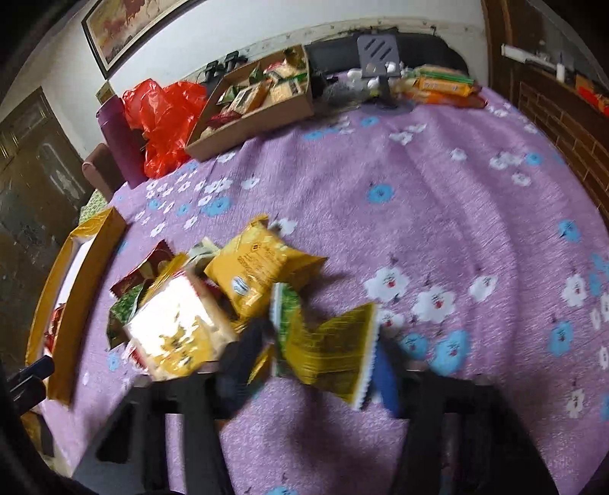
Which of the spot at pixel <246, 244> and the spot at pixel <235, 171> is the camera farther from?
The spot at pixel <235, 171>
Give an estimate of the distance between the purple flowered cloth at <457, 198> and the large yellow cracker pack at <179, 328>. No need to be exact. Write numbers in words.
Two hundred eighteen millimetres
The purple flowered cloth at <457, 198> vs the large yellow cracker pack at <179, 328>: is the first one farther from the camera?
Yes
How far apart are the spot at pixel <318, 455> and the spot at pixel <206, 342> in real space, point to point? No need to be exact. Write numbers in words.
Eighty-eight millimetres
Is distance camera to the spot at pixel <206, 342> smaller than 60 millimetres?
No
